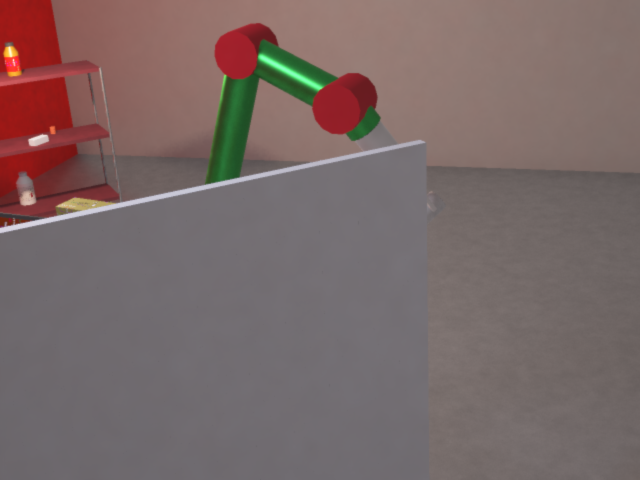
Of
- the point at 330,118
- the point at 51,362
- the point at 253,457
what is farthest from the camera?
the point at 330,118

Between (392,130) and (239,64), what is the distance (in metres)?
3.378

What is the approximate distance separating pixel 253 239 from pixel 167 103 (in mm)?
4346

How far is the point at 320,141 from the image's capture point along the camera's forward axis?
531.4cm

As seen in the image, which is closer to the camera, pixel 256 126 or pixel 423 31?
pixel 423 31

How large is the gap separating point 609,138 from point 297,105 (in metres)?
1.853

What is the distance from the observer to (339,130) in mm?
1735

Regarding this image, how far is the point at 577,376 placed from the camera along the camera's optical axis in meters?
2.946

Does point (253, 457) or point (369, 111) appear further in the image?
point (369, 111)

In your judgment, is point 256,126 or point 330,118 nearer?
point 330,118

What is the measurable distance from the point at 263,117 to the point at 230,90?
3.494m

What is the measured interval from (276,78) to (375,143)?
25.6 centimetres

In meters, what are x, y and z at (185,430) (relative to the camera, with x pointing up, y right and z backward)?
(-0.315, -0.222, -1.405)

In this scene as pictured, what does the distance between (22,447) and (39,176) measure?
4419 mm

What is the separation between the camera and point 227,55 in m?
1.847

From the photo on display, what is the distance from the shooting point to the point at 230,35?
1.826m

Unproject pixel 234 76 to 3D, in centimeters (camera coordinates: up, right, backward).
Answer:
(35.8, -18.7, -186.0)

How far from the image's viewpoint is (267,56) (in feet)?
5.963

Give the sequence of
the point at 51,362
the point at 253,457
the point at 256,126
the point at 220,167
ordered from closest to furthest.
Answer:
the point at 51,362 < the point at 253,457 < the point at 220,167 < the point at 256,126

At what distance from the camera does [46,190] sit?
515.9 cm

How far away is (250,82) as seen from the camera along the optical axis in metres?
1.889

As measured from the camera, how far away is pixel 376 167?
1.411 meters

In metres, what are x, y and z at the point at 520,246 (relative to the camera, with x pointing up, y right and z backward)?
(-0.031, 0.942, -3.990)
